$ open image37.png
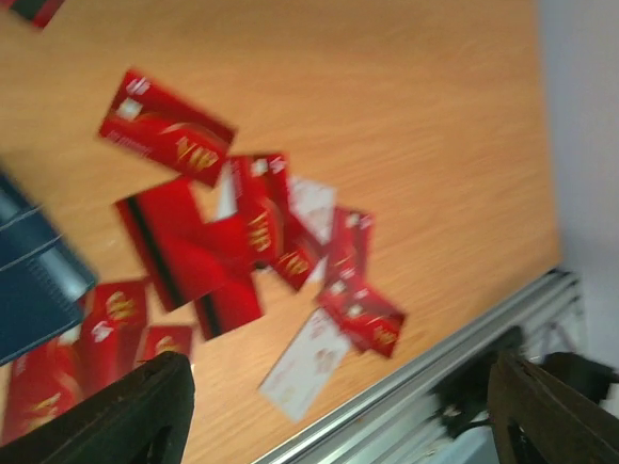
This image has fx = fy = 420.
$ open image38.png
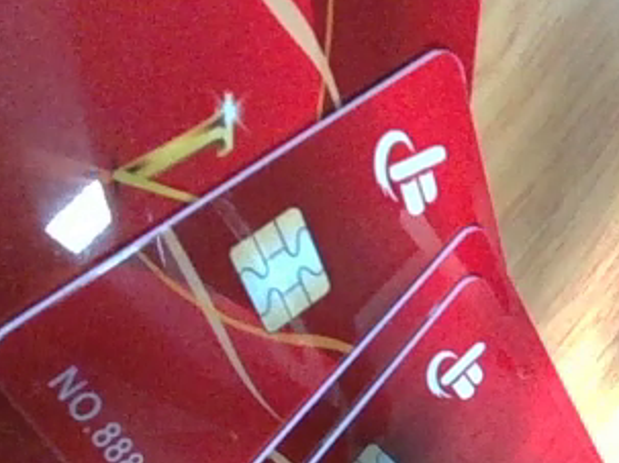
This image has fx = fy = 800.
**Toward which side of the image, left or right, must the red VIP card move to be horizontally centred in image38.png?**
right

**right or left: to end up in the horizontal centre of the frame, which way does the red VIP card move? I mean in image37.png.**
right

